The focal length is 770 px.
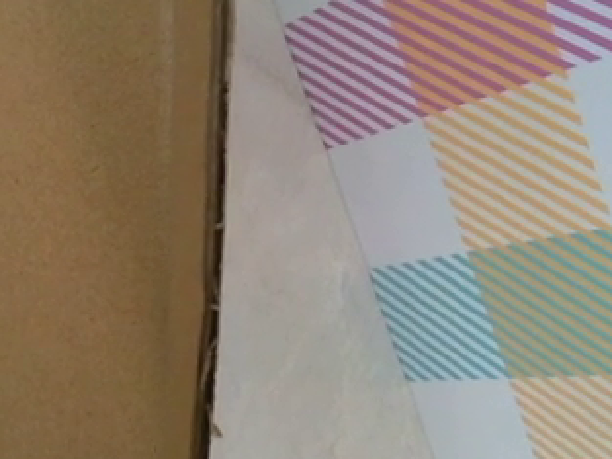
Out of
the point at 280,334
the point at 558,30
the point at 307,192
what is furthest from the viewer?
the point at 307,192

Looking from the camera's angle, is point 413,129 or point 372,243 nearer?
point 413,129

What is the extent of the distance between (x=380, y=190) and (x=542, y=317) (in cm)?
12.7

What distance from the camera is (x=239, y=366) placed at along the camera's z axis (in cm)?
45.4

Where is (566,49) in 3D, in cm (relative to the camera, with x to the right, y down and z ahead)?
(13.1, -9.1, 43.0)

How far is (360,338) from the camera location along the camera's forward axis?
21.12 inches

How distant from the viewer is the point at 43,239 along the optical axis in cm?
12.2

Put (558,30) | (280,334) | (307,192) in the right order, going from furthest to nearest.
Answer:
(307,192) > (280,334) > (558,30)

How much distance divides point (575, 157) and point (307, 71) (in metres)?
0.178

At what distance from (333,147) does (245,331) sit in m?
0.148

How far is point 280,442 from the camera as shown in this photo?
0.467 m

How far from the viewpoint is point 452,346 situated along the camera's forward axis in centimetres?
53.3

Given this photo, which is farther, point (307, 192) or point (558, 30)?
point (307, 192)

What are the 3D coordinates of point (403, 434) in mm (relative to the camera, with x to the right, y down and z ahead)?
(68, 146, 553)

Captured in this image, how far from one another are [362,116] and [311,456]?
22.0 centimetres

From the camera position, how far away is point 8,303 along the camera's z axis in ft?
0.414

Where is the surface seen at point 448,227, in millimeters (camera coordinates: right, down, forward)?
(87, 0, 506)

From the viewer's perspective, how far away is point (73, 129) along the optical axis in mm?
119

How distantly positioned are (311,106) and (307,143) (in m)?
0.027

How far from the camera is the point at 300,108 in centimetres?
52.9

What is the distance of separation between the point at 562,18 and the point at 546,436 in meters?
0.255

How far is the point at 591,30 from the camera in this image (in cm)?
42.1
